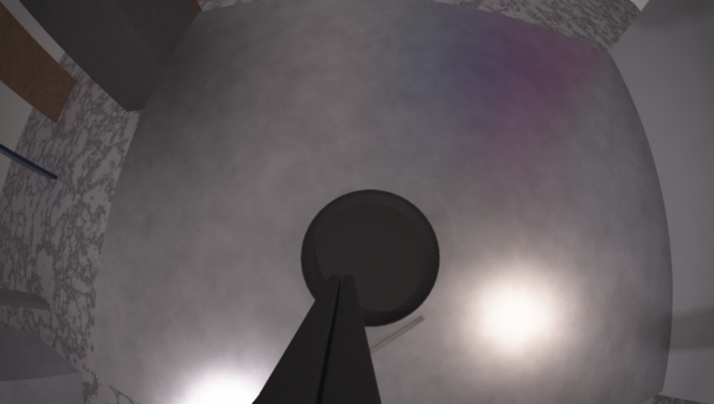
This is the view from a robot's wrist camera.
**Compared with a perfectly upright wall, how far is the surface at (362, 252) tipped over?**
90°

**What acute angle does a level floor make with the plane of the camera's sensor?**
17°

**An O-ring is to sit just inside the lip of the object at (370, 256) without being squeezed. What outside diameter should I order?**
7.9 in

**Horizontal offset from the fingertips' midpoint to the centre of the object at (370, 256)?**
1.8 in

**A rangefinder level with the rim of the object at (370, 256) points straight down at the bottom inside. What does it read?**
0.8 in

